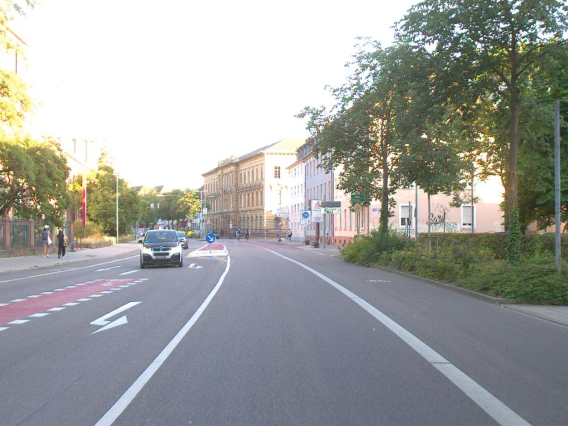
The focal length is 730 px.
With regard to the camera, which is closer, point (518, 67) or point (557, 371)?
point (557, 371)

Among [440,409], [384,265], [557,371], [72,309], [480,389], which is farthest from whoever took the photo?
[384,265]

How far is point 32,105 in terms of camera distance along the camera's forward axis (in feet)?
135

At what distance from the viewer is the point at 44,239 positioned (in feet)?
137

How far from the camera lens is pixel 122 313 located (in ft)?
45.4

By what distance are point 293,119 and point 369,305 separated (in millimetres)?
20101

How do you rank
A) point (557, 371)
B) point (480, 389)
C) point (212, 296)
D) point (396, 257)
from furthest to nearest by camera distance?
point (396, 257) → point (212, 296) → point (557, 371) → point (480, 389)

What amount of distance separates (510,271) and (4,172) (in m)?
36.2

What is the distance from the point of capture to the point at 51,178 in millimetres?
46677

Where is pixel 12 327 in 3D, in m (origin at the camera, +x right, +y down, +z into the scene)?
(-4.43, 1.78, 12.09)

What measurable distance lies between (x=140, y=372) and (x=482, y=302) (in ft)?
34.6

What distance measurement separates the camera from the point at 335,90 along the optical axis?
36.0m

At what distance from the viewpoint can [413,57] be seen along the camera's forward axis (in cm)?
1855

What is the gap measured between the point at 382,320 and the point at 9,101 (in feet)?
121

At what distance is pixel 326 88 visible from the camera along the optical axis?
3605cm

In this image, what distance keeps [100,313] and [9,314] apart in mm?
1745

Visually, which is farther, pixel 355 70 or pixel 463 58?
pixel 355 70

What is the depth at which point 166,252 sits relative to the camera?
3165 cm

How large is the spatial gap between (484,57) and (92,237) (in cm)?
5596

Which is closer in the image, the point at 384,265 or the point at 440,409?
the point at 440,409

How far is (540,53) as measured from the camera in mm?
18542

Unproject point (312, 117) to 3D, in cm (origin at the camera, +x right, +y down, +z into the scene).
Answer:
(137, -428, 3453)

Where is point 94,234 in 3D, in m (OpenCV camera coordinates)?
(-17.58, 1.89, 68.83)
